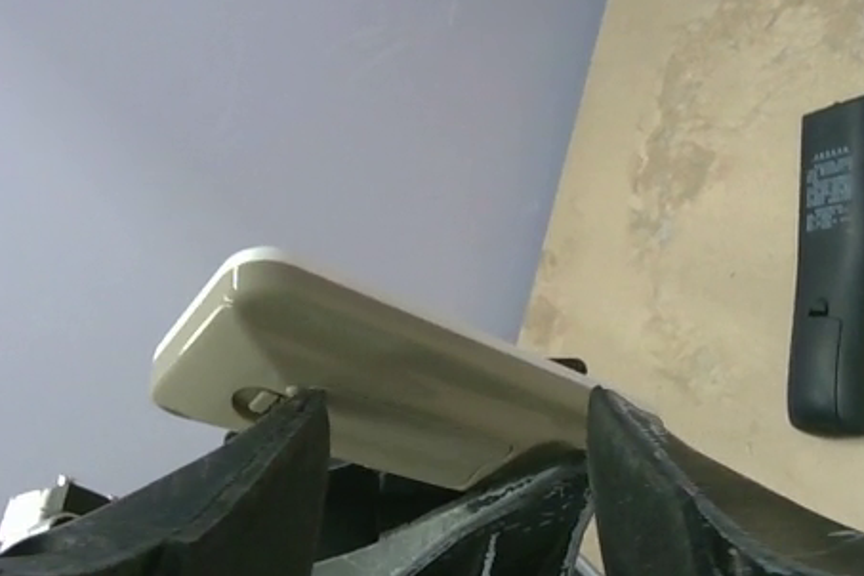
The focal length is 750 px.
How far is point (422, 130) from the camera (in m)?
0.652
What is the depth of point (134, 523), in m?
0.081
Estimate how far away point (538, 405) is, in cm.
17.7
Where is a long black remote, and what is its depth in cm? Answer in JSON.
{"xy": [838, 294], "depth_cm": 39.2}
